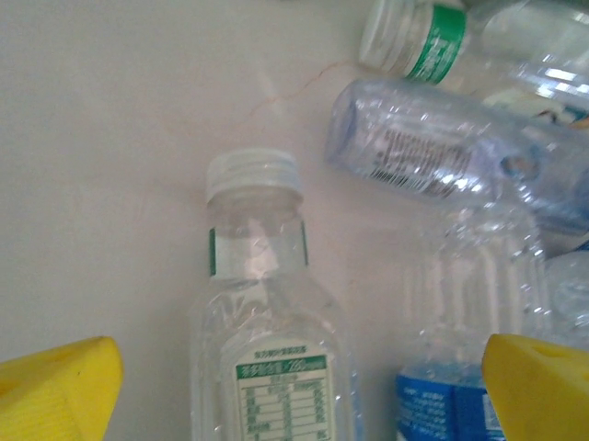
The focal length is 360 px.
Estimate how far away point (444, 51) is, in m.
0.190
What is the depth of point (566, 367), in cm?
7.1
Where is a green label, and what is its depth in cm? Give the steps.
Position in the image: (444, 39)
Endpoints: (426, 41), (457, 53)
Size in pixels = sqrt((457 - 426)^2 + (53 - 41)^2) = 33 px
Real size ≈ 1.8 cm
Depth = focal length * real size / size in pixels = 360 * 1.8 / 33 = 19.6 cm
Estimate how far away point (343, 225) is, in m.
0.193
